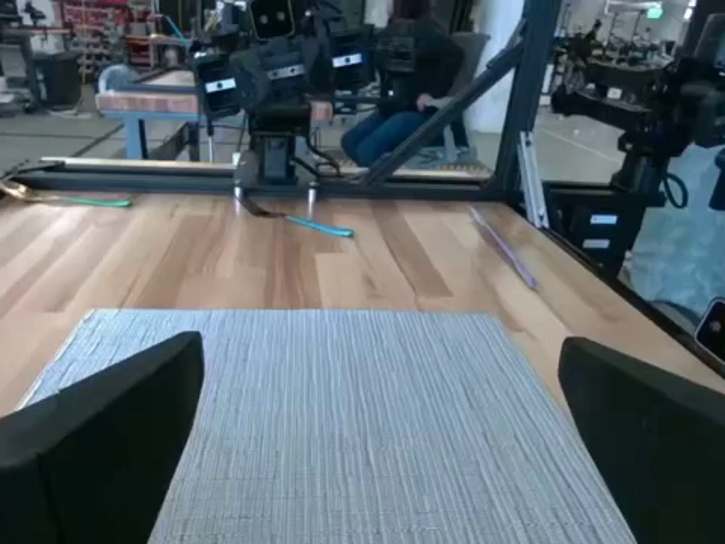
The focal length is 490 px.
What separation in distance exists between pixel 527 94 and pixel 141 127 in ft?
4.842

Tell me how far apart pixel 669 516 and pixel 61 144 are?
4.797 metres

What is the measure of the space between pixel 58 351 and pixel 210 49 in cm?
35.3

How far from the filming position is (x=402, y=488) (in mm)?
288

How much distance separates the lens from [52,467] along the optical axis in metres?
0.058

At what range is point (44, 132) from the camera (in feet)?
14.084

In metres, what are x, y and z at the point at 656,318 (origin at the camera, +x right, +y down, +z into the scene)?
(0.285, 0.045, 0.481)

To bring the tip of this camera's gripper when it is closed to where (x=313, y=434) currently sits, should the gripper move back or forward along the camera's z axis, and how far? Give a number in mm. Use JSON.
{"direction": "forward", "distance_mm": 210}

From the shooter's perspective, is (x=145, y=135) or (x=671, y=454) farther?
(x=145, y=135)

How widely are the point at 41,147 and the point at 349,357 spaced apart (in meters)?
4.477

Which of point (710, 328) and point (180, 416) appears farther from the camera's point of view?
point (710, 328)

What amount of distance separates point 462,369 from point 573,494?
12.4 centimetres

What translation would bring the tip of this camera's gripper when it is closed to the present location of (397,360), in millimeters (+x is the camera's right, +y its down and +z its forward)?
(22, 52, 289)

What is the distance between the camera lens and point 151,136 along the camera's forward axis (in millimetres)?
2028

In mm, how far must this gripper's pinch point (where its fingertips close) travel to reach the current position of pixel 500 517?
217

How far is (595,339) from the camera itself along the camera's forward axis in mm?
453

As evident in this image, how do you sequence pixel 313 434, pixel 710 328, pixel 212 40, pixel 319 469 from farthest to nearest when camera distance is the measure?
pixel 212 40, pixel 710 328, pixel 313 434, pixel 319 469

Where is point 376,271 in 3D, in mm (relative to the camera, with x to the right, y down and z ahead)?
(15, -1, 540)

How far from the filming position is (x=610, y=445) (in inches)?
3.62

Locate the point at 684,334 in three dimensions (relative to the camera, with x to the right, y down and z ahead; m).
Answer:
(0.292, 0.057, 0.447)

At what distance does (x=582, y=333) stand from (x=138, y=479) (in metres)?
0.452

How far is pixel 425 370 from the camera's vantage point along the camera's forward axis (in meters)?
0.390

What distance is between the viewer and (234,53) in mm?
518

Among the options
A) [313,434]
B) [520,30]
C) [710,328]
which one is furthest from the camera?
[520,30]

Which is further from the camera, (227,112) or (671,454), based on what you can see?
(227,112)

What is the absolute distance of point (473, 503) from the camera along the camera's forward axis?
283mm

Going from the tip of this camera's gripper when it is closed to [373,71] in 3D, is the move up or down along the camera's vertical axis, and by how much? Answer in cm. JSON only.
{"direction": "up", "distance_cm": 24.7}
